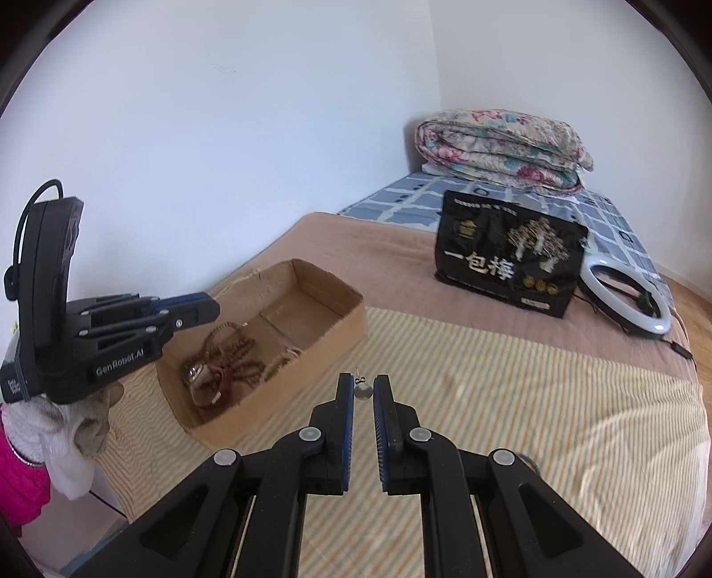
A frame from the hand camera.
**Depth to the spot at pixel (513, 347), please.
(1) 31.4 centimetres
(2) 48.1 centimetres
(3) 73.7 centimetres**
1

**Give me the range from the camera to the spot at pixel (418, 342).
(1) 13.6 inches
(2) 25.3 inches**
1

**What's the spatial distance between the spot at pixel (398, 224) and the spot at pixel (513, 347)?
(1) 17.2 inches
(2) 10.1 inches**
1

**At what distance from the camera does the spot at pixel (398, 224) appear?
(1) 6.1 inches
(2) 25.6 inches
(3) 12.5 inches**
2

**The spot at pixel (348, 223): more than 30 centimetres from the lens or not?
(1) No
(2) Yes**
2

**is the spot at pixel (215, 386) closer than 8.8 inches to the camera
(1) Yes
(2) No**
2

